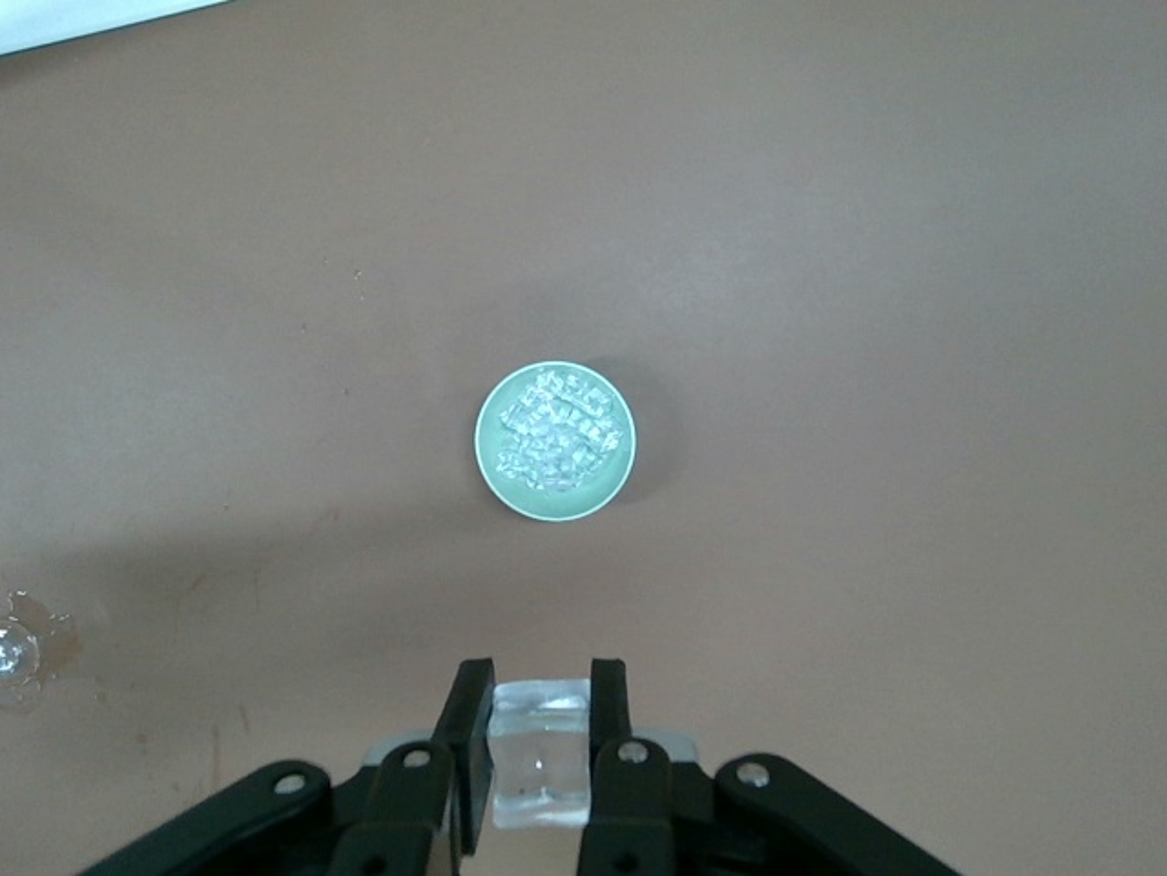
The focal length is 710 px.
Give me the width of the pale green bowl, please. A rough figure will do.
14 cm
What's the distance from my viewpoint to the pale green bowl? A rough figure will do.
The depth is 61 cm.
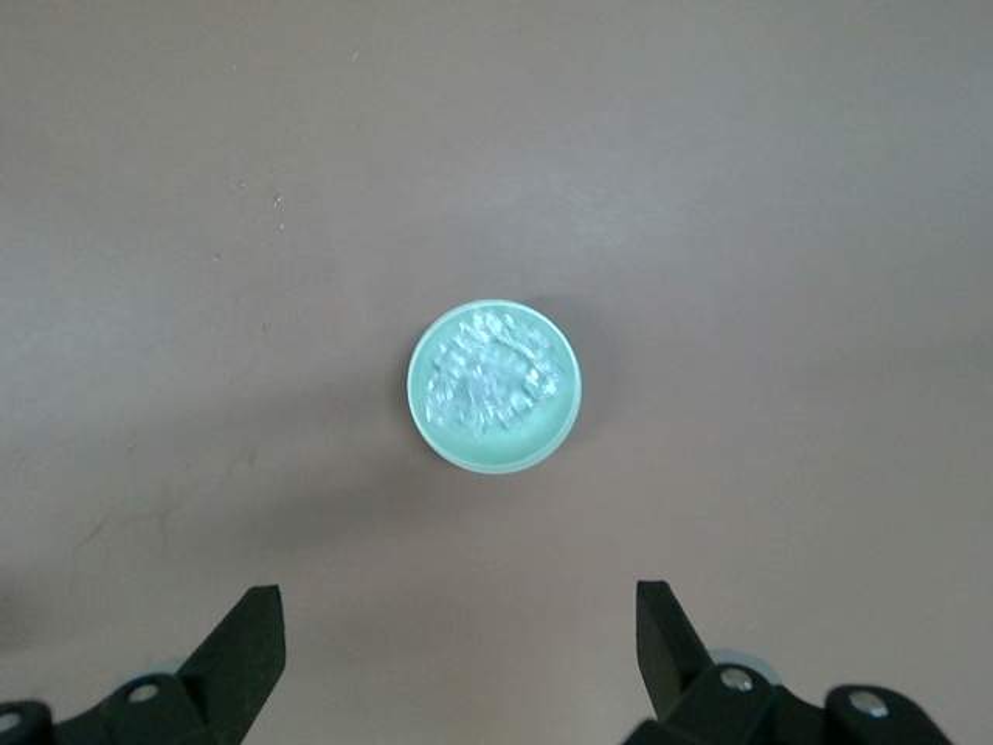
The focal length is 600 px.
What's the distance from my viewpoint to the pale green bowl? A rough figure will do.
The depth is 49 cm.
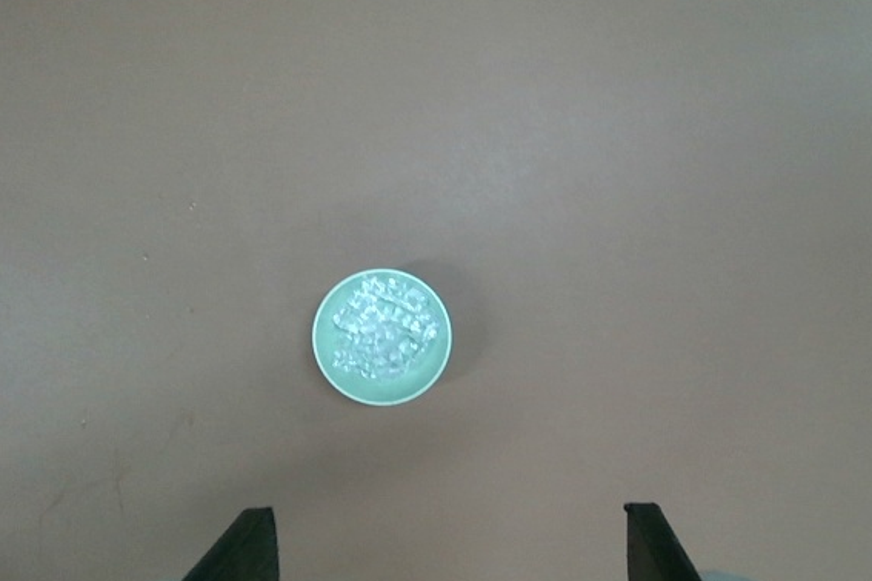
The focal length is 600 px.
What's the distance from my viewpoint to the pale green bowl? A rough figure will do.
The depth is 60 cm.
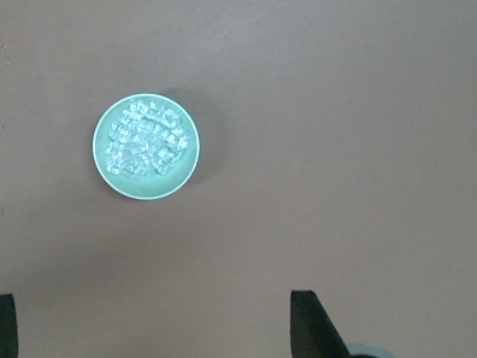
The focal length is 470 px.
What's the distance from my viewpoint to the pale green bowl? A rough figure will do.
The depth is 61 cm.
